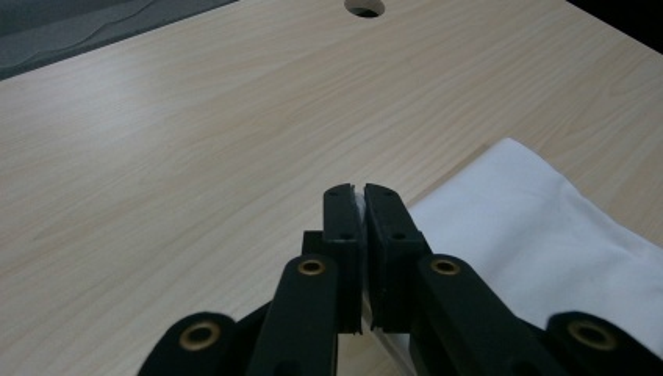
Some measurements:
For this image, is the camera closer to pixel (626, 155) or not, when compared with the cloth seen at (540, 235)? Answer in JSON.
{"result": false}
